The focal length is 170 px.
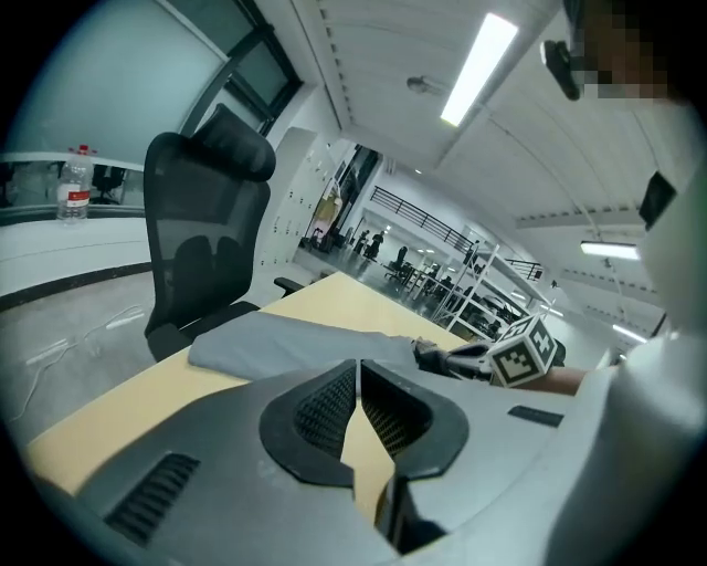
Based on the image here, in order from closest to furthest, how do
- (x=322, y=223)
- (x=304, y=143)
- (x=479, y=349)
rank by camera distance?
1. (x=479, y=349)
2. (x=304, y=143)
3. (x=322, y=223)

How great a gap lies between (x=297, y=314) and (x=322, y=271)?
2.599 metres

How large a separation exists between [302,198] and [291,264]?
45.97 inches

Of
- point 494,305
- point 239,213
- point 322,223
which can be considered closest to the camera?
point 239,213

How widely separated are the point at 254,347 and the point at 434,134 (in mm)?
3002

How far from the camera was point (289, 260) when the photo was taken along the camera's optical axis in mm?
2551

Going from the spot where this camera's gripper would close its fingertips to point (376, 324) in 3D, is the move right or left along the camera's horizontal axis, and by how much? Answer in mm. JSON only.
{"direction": "right", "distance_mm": 49}

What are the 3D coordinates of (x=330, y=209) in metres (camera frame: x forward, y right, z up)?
(3.476, -0.591, 1.571)

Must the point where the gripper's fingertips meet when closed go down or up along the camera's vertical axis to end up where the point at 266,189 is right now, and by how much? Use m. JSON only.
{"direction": "up", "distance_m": 0.445}

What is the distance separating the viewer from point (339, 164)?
3271 millimetres

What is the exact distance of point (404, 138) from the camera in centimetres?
225.1

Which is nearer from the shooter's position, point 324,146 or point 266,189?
point 266,189

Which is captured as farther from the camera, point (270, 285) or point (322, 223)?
point (322, 223)

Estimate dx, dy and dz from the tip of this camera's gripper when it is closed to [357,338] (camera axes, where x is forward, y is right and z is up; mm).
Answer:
(245, -9, -75)

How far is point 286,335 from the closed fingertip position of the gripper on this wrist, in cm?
19.9

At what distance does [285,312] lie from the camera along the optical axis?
0.330 metres

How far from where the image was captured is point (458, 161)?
2.103 meters

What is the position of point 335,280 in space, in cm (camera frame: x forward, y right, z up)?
(71.9, -9.8, 0.2)

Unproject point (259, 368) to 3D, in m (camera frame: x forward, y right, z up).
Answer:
(0.180, -0.126, -0.112)

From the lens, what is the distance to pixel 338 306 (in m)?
0.488

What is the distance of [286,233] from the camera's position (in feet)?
6.846

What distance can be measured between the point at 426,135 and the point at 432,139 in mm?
110

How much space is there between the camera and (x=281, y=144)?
1534mm

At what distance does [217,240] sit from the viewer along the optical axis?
0.456 m

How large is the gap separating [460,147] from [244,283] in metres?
2.695

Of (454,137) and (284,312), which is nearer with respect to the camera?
(284,312)

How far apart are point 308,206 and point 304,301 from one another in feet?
7.235
